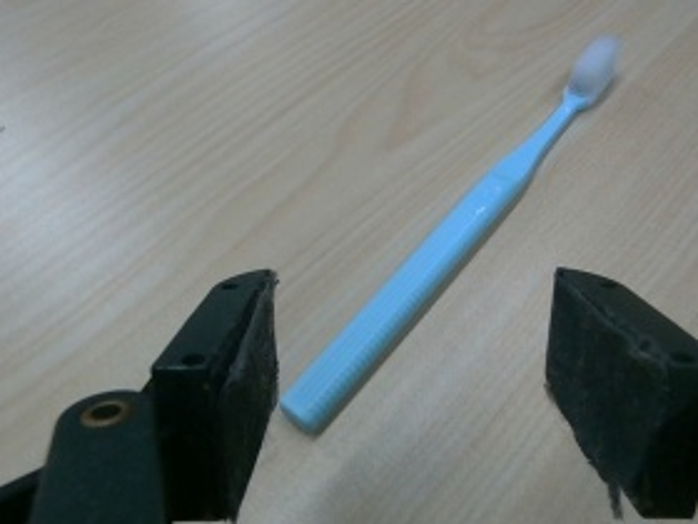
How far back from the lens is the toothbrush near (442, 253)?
0.167 meters.
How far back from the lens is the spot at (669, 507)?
0.070 meters.
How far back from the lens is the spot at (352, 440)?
0.139 meters.
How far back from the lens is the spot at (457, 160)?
0.197 meters.
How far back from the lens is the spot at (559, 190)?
0.182 meters.
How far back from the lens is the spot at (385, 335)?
0.153 meters.
